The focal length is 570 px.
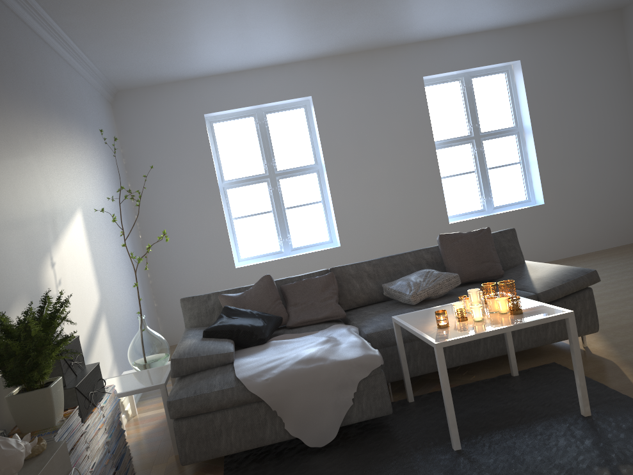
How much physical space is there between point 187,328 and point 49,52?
7.15 feet

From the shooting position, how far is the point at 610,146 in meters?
6.86

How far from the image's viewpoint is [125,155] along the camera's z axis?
607 cm

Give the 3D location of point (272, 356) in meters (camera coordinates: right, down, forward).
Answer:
(-0.24, 0.64, 3.05)

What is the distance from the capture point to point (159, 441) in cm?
339

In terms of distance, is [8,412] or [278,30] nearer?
[8,412]

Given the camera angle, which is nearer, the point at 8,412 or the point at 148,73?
the point at 8,412

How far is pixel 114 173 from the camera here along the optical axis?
543 centimetres

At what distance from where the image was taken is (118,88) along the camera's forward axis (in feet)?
19.4

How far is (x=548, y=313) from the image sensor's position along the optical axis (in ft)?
8.71

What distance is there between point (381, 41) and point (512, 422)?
178 inches

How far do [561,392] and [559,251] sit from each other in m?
4.23

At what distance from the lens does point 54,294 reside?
307 centimetres

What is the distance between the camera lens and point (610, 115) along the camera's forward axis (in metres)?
6.85

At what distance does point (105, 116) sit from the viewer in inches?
219

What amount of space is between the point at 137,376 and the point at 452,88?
5.09 metres

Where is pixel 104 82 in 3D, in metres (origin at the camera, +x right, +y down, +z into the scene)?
(-2.06, -1.50, 5.51)

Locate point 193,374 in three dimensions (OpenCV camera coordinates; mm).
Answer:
(-662, 736, 3046)

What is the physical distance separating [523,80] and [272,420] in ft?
17.9

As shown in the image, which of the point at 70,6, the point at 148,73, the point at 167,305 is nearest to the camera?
the point at 70,6

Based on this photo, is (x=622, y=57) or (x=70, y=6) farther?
(x=622, y=57)

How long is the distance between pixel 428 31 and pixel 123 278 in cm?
402

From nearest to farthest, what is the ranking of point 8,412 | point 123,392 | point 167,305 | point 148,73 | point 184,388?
1. point 8,412
2. point 184,388
3. point 123,392
4. point 148,73
5. point 167,305
